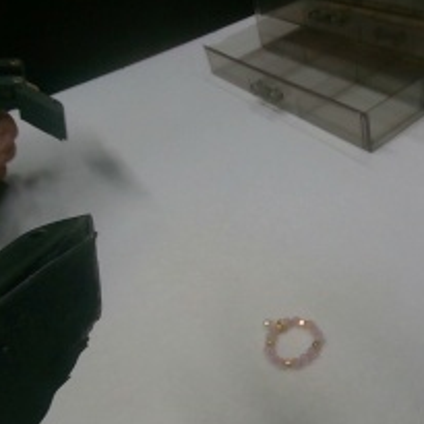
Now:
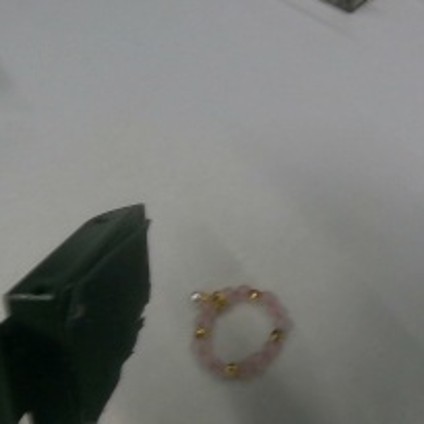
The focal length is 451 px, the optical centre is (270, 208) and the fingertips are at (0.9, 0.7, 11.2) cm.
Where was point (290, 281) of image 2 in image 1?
[325, 315]
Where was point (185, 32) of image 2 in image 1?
[260, 162]
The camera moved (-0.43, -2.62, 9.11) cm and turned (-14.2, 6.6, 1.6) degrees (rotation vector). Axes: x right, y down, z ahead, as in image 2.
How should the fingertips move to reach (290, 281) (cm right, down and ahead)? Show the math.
Match in image 1: (325, 315)
Lens distortion: small
Corrected for the turn = (325, 315) rotated by (14.2, -6.6, -1.6) degrees = (273, 200)
Disparity in y = 200 - 281 = -81 px
Pixels from centre = 200 - 208 = -8 px
Depth = (focal length * move down - pixels from centre * move ahead) / disparity = (451 * (-2.62) - (-8) * 9.11) / (-81) = (-1181.62 - (-72.88)) / (-81) = -1108.74 / (-81) = 13.7 cm
Right of the camera = (x - centre x) * depth / focal length = (290 - 270) * 13.7 / 451 = 0.6 cm
Down from the camera = (y - centre y) * depth / focal length = (281 - 208) * 13.7 / 451 = 2.2 cm
Offset = (right, down, depth) - fingertips = (0.6, 2.2, 13.7) - (0.9, 0.7, 11.2) = (-0.3, 1.5, 2.5) cm
If I closed now, would that point be between the fingertips? no
